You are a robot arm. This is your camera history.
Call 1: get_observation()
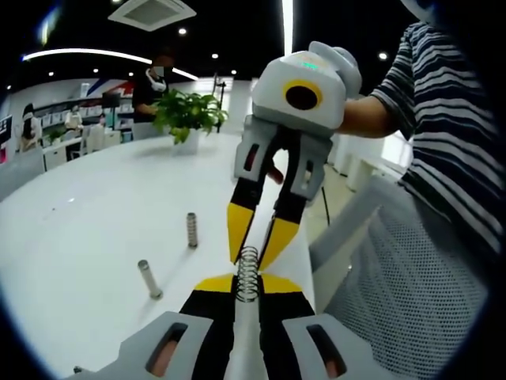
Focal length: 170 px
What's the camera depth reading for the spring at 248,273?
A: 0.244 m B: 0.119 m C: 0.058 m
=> B
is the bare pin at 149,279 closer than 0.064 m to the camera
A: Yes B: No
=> B
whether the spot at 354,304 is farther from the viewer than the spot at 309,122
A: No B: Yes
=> B
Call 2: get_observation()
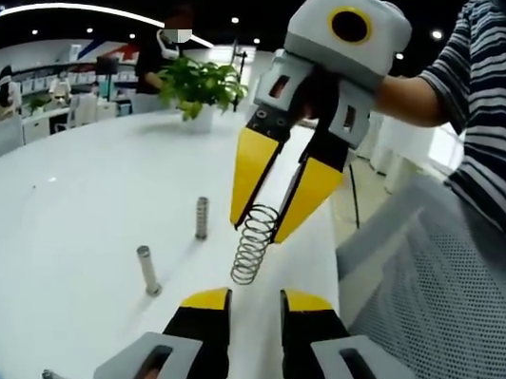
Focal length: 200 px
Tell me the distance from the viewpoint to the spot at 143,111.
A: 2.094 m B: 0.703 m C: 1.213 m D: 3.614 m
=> C
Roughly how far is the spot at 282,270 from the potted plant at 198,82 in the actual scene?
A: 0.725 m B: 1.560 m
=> A
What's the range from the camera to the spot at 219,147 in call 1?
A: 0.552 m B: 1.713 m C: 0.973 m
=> C
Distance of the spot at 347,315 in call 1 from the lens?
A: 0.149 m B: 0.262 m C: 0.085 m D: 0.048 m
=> A
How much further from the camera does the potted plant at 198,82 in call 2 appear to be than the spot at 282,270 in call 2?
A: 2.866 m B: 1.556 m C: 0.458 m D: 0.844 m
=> C
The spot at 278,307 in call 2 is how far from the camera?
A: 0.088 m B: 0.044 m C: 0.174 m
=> C
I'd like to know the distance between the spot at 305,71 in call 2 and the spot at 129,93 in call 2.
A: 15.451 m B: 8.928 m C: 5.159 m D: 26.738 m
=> C
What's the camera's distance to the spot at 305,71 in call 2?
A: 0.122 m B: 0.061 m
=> A
